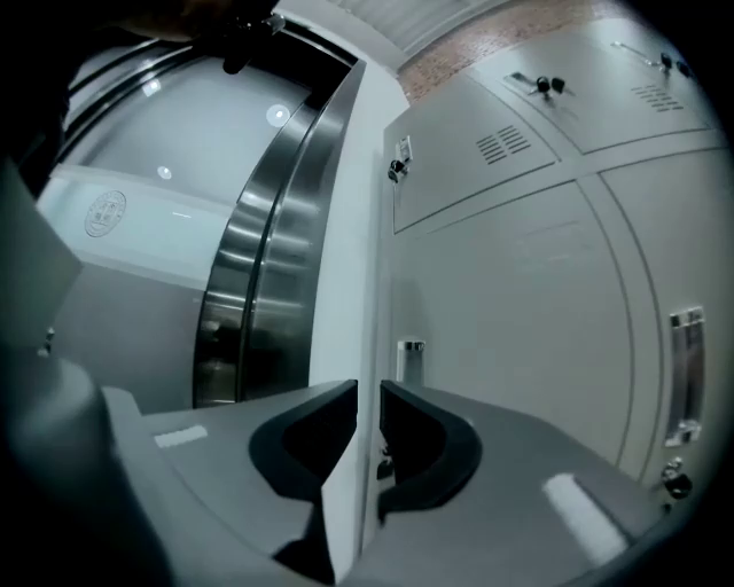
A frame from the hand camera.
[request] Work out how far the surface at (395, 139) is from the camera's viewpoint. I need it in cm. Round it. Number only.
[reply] 36
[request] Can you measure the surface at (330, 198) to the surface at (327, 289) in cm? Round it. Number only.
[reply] 16
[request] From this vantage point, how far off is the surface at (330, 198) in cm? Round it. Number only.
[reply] 27
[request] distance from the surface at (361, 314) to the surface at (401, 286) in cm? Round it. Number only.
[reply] 8
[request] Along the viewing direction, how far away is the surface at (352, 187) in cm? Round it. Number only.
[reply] 32
